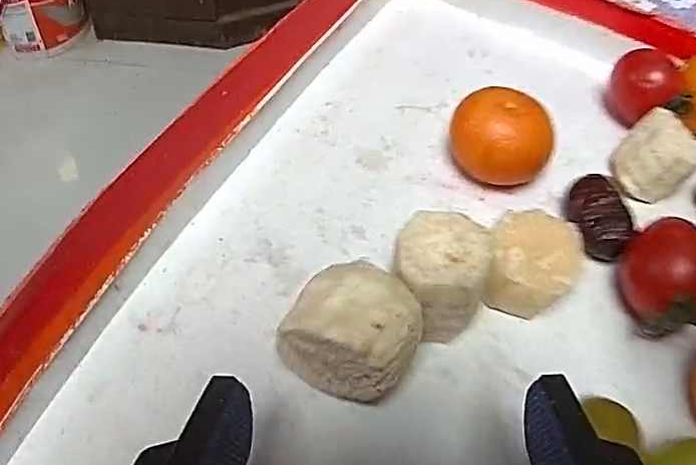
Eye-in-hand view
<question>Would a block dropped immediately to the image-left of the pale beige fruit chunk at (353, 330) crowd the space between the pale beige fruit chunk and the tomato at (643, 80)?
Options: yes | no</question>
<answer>no</answer>
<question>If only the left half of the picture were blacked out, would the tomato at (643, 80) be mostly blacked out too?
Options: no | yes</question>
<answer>no</answer>
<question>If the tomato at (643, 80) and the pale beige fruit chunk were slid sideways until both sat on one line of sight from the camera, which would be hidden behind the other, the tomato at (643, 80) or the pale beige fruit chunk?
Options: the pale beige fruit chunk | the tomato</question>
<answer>the tomato</answer>
